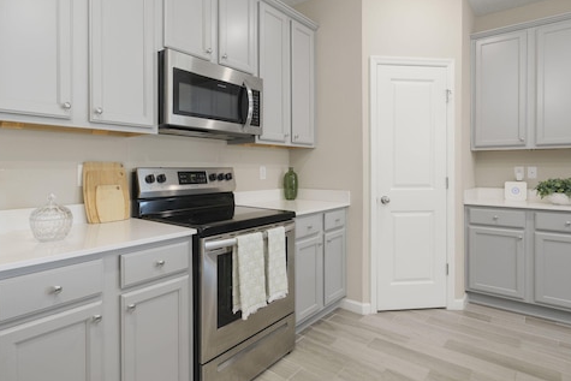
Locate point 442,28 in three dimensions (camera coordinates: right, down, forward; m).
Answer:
(1.39, -1.43, 2.84)

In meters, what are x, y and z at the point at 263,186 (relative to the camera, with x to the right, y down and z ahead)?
(-0.19, -0.04, 3.08)

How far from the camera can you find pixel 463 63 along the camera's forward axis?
2942 millimetres

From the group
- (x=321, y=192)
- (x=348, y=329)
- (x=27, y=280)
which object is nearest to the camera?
(x=27, y=280)

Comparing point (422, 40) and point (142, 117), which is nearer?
point (142, 117)

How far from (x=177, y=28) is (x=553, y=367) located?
120 inches

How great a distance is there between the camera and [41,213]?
1422 millimetres

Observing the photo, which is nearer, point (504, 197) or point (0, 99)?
point (0, 99)

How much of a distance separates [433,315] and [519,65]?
2.36 m

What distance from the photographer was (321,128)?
3108mm

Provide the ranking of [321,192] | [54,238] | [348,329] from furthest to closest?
[321,192] → [348,329] → [54,238]

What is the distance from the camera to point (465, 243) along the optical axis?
10.1 feet

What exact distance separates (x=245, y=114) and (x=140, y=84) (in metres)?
0.71

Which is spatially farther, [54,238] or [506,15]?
[506,15]

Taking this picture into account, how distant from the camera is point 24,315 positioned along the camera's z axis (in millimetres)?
1195

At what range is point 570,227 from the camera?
2626mm

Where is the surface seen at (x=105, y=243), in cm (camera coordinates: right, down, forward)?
(-72, 21, 140)

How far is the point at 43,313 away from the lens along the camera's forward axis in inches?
48.9

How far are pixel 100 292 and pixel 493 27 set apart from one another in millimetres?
4051

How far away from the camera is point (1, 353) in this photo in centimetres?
115

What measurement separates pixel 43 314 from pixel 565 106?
379 centimetres

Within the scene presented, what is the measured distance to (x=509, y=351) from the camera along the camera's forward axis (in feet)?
7.59

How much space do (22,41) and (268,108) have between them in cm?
155
